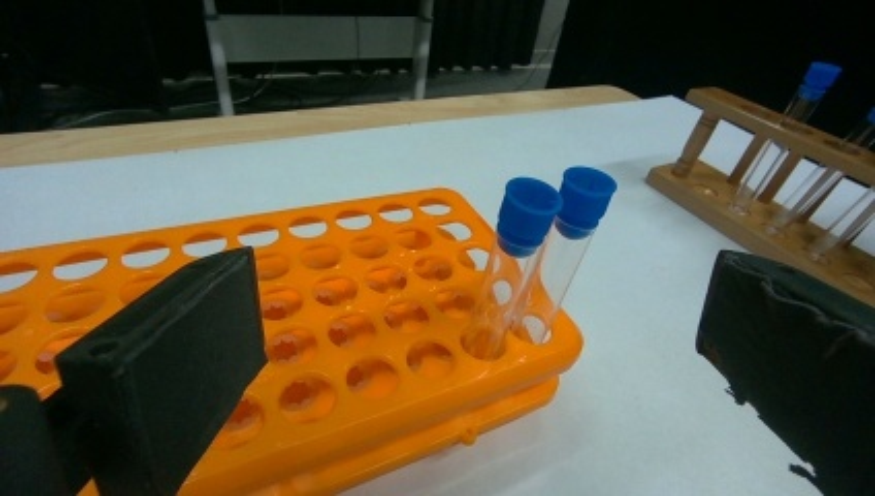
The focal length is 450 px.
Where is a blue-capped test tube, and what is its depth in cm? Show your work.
Position in the image: (533, 201)
Edges: (487, 263), (531, 276)
Size in pixels = √((531 − 487)² + (276 − 263)²) = 46 px
Real size ≈ 1.4 cm
Depth = focal length × real size ÷ size in pixels = 450 × 1.4 ÷ 46 = 13.7 cm
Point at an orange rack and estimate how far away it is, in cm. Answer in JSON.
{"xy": [372, 393], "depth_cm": 15.5}
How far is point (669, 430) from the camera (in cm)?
20.9
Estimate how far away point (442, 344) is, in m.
0.171
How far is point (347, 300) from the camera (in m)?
0.188
